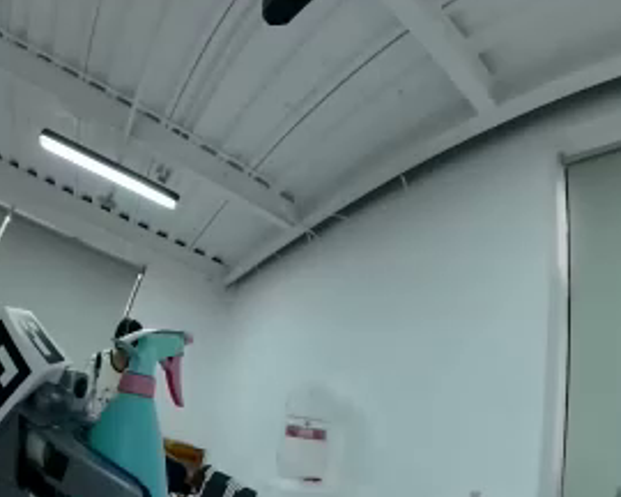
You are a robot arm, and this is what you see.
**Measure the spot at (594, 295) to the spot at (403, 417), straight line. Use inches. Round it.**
37 inches

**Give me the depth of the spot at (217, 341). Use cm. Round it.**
432 centimeters

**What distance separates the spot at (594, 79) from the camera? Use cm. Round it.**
121 centimeters

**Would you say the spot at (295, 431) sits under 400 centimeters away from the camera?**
yes

